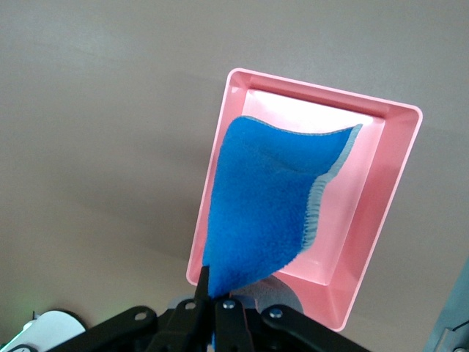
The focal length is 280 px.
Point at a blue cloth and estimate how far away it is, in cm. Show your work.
Location: (274, 172)
Edge pixels: (214, 180), (317, 223)
Apparent span = sqrt((317 - 214)^2 + (223 - 180)^2) = 112 px
Real span: about 5.6 cm
Distance = focal length * real span / apparent span = 280 * 5.6 / 112 = 14.0 cm
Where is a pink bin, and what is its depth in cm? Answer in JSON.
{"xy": [325, 275], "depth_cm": 49.5}
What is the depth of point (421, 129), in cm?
42.4
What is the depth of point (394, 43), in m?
0.410
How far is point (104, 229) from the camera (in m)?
0.571
